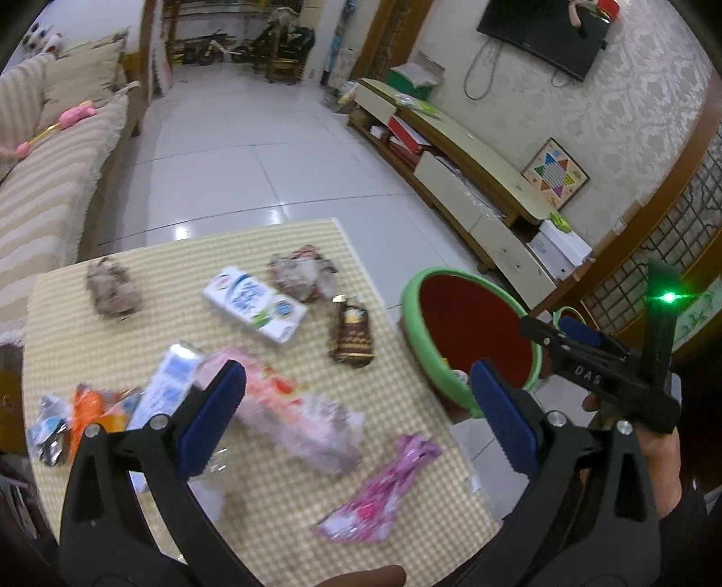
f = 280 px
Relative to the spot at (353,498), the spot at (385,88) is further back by 4.4 feet.
